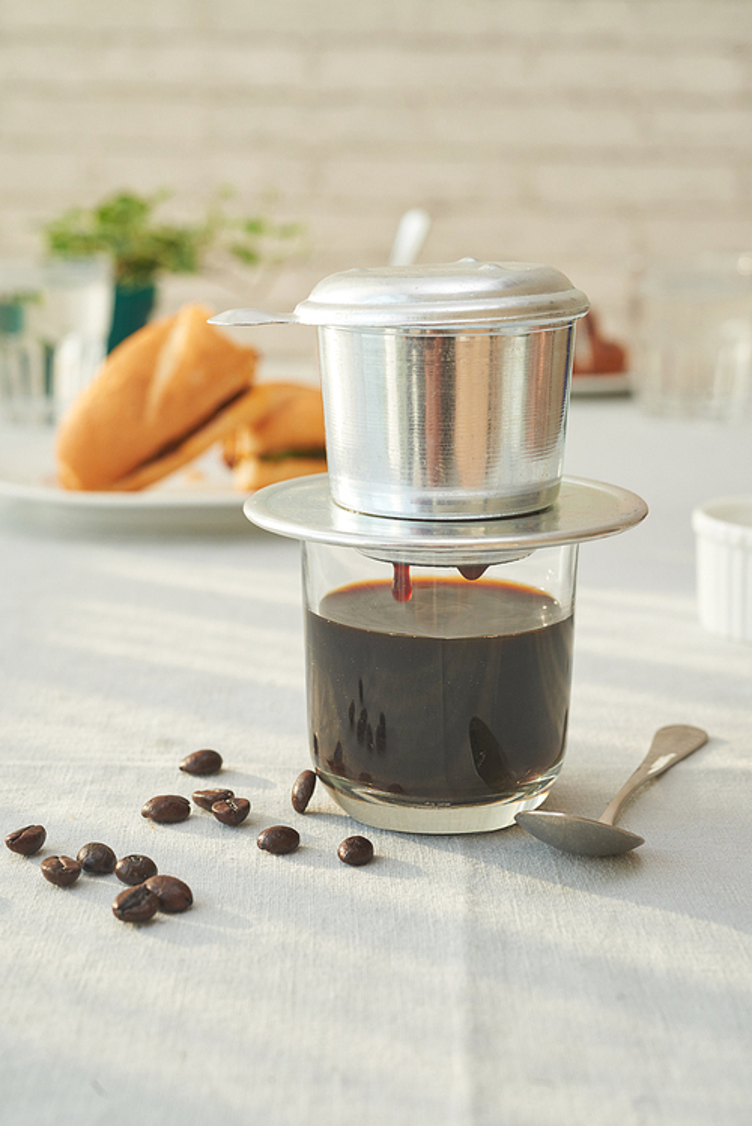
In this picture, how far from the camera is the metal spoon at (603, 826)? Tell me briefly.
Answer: In this image, the depth of the metal spoon at (603, 826) is roughly 0.416 metres.
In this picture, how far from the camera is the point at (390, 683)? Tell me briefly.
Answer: In this image, the depth of the point at (390, 683) is roughly 0.422 metres.
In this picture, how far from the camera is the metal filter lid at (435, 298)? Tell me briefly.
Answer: In this image, the depth of the metal filter lid at (435, 298) is roughly 0.389 metres.
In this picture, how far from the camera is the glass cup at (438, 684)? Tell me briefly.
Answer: In this image, the depth of the glass cup at (438, 684) is roughly 0.420 metres.
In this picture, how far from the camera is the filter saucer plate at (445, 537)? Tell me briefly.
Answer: In this image, the depth of the filter saucer plate at (445, 537) is roughly 0.391 metres.
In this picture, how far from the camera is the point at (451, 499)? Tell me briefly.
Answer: In this image, the depth of the point at (451, 499) is roughly 0.403 metres.
